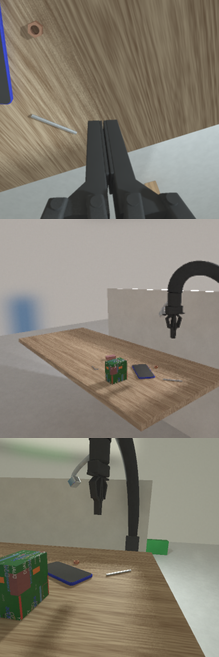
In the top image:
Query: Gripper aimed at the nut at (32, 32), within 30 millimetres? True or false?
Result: false
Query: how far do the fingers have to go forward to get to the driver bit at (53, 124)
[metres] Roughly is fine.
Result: 0.15 metres along the approach axis.
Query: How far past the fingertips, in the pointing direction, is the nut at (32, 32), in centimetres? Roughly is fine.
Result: That'd be 15 centimetres.
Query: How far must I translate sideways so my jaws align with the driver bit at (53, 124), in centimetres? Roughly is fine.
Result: 6 centimetres left or so.
